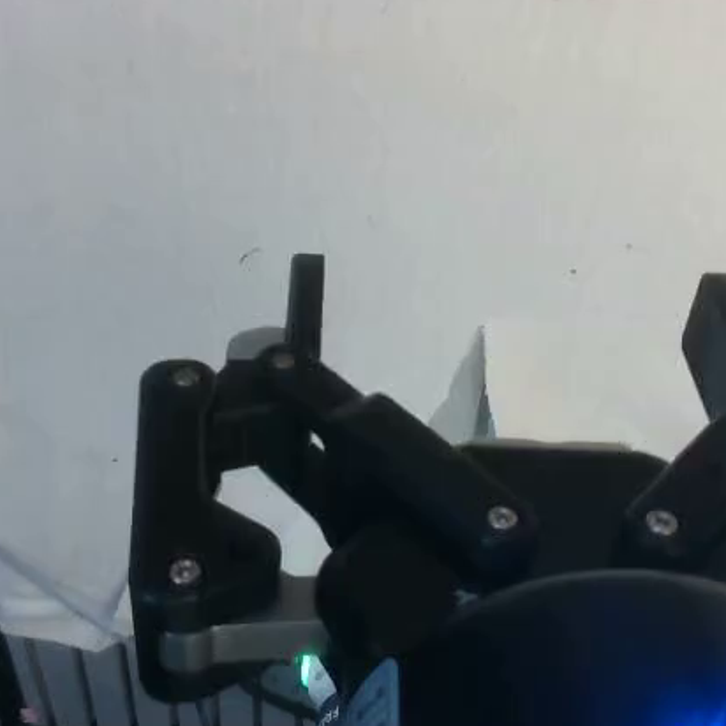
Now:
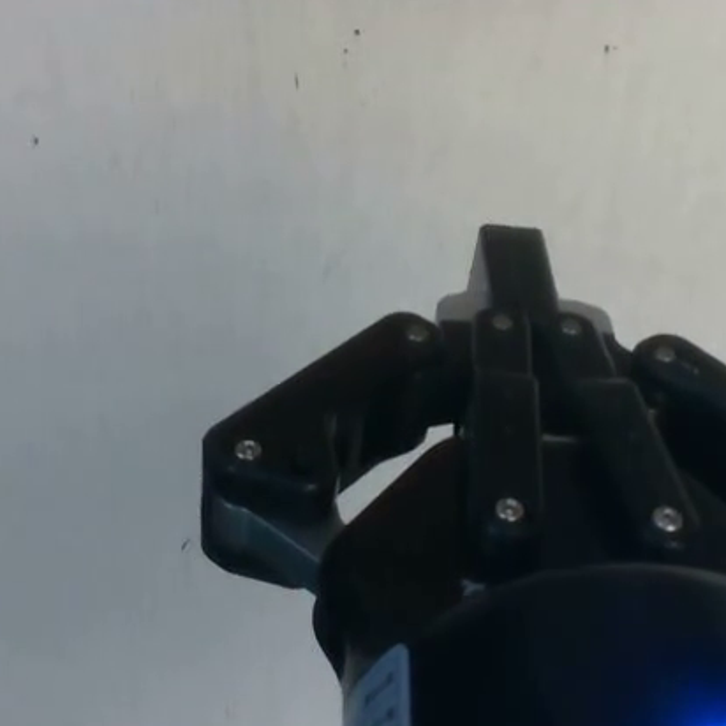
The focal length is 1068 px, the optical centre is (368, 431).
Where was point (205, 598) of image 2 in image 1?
[262, 304]
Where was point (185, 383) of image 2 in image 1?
[253, 102]
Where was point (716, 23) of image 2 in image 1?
out of view
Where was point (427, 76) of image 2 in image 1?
out of view
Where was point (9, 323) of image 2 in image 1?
[95, 37]
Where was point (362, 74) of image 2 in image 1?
out of view
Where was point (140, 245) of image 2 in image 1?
out of view
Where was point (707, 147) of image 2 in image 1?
out of view
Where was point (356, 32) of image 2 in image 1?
out of view
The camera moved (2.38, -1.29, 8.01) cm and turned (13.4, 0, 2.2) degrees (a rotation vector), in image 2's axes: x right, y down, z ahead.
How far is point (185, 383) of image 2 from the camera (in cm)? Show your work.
Same point in image 1: (253, 102)
Lens distortion: small
Without the rotation = (253, 102) rotated by (-13.4, 0, -2.2) degrees = (250, 366)
Parallax in x = 250 - 185 = 65 px
Pixels from centre = 250 - 368 = -118 px
Depth = (focal length * move right - pixels from centre * move ahead) / parallax = (1068 * 2.38 - (-118) * 8.01) / 65 = (2541.84 - (-945.18)) / 65 = 3487.02 / 65 = 53.6 cm
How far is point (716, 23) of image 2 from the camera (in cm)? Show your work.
Same point in image 1: out of view, so can't triangulate
Depth by eye: about 44.2 cm
